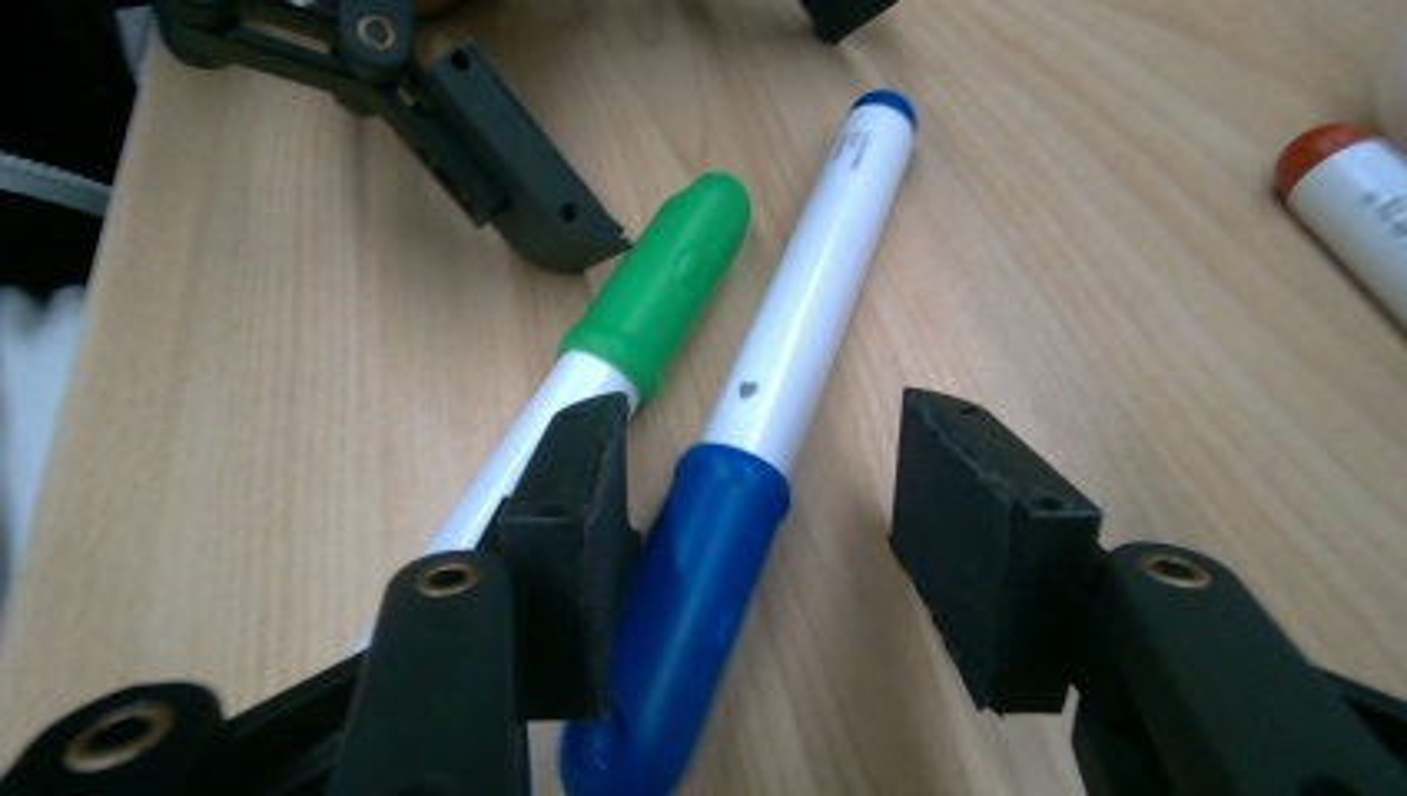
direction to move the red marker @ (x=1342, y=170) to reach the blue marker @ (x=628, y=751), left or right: left
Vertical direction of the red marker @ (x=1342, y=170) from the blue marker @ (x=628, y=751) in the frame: up
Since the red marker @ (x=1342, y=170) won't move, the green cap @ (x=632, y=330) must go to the right in the image to meet it.
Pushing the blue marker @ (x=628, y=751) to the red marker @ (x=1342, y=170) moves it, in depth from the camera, farther
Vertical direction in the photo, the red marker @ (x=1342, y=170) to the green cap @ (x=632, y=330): down.
